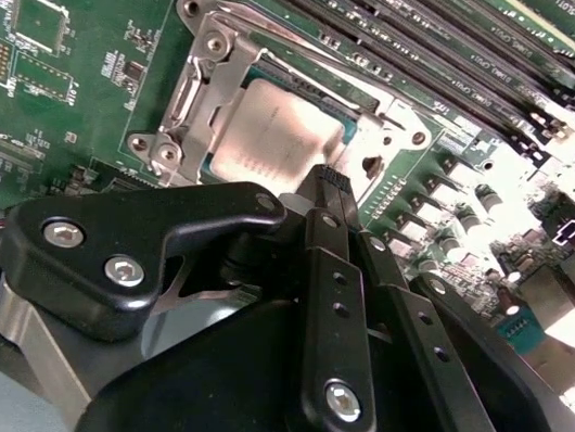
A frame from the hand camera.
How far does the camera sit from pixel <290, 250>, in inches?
4.5 inches.

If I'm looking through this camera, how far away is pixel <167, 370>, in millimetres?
64 millimetres.

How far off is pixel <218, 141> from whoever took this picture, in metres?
0.161 metres.

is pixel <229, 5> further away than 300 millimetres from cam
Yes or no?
No.

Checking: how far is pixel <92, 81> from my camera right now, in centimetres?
15.7 centimetres.

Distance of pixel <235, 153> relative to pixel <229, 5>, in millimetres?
50 millimetres.

